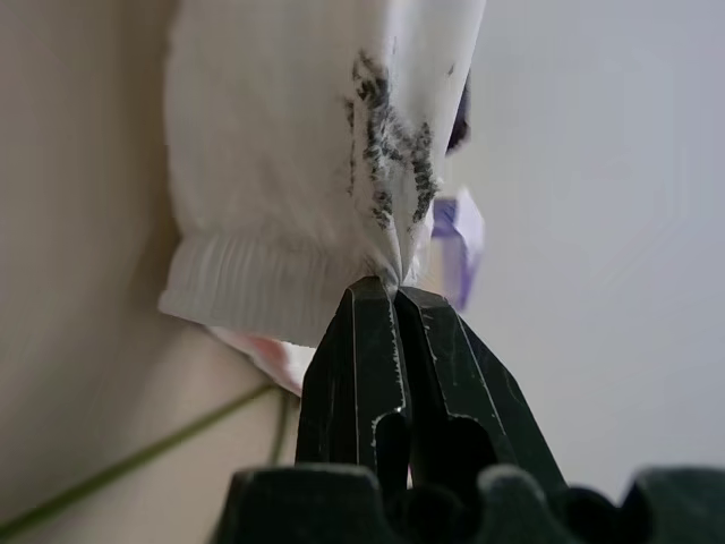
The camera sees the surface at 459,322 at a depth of 7 centimeters.
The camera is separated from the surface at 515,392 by 6 centimeters.
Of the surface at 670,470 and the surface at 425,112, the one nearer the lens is the surface at 670,470.
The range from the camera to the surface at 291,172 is 10 centimeters.
